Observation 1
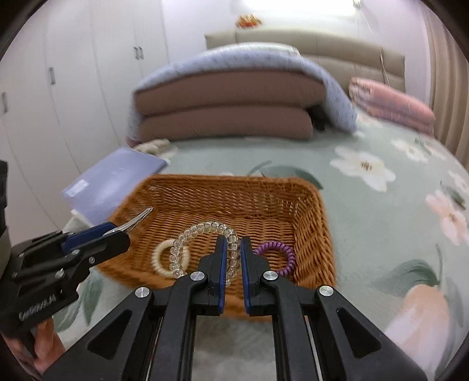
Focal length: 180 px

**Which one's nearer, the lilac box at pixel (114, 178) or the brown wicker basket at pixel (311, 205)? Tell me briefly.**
It's the brown wicker basket.

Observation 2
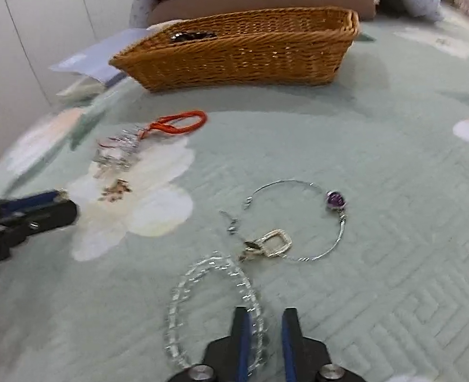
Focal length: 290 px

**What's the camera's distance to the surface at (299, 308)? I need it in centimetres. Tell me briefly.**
12.1 cm or so.

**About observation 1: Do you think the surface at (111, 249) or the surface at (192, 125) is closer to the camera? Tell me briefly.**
That would be the surface at (111, 249).

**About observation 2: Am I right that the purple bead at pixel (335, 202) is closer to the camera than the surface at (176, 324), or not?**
Nope

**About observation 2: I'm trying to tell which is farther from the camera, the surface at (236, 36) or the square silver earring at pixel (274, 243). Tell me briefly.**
the surface at (236, 36)

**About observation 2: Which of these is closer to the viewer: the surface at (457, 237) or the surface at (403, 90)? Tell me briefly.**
the surface at (457, 237)

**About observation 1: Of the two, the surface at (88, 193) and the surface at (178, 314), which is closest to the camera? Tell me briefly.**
The surface at (178, 314) is the nearer one.

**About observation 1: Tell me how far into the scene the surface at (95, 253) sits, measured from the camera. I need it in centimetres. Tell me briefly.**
It's 9.8 cm away.

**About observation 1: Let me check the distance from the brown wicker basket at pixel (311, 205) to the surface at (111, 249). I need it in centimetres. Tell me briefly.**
Straight line: 22.3 cm.

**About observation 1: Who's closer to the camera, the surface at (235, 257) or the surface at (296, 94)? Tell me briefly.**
Looks like the surface at (235, 257).

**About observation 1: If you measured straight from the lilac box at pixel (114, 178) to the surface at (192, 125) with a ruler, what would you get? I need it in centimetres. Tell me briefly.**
About 29.0 cm apart.

